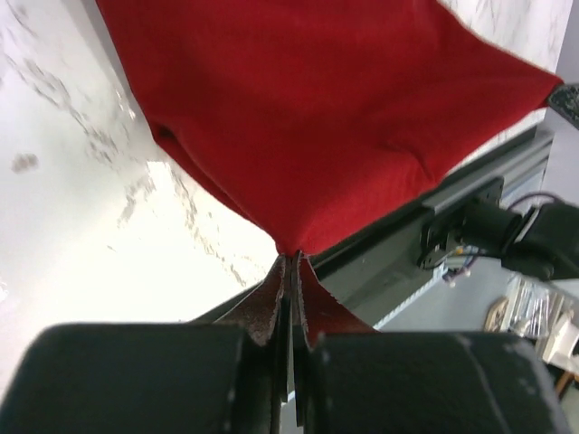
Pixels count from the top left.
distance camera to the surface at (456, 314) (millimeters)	608
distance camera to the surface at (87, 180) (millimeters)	186
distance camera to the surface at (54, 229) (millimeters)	183
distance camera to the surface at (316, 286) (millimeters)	108
